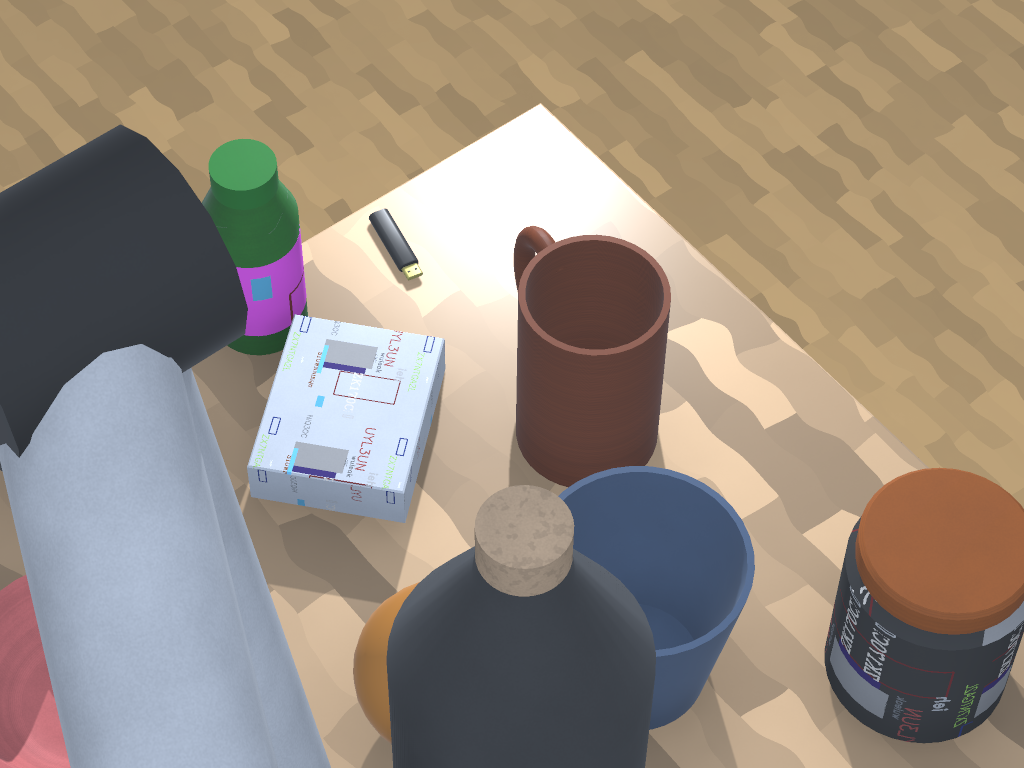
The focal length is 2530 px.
Tell me how far into the scene the mug at x=580, y=387 sits, measured from the camera. Looks like 1.079 m.
Could you check if the jar at x=929, y=606 is closer to the camera than 0.5 m? Reply YES or NO. NO
The surface at x=360, y=441 and the surface at x=6, y=143: how much farther off is the second one? 1.368 m farther.
